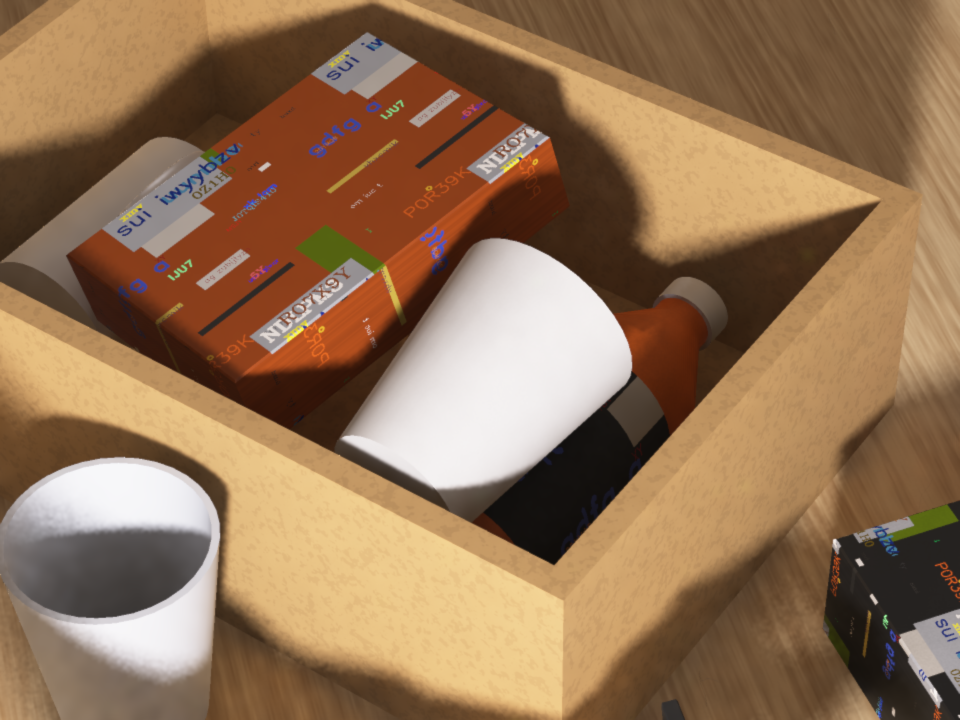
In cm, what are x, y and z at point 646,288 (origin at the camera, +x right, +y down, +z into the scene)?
(7.4, -3.2, 118.2)

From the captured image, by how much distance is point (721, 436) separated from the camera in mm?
981

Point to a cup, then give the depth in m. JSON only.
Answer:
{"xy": [115, 568], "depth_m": 1.026}

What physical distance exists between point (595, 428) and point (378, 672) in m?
0.130

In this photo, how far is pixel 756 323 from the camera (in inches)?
45.38

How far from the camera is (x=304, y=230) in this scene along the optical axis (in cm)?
105.9

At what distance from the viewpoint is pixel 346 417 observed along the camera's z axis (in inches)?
45.03

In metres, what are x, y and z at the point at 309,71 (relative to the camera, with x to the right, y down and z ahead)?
(-0.079, -0.134, 1.233)

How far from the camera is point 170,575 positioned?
1023mm

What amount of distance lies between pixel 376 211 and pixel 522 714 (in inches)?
8.44

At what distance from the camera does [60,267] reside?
1114 millimetres

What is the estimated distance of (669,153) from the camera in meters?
1.121

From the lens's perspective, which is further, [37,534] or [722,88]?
[722,88]

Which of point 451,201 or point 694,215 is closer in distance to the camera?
point 451,201

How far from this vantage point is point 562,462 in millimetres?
1037

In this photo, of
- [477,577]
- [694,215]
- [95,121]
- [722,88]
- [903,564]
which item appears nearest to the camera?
[477,577]

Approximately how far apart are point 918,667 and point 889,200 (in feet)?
0.649

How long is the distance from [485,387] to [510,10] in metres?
0.428
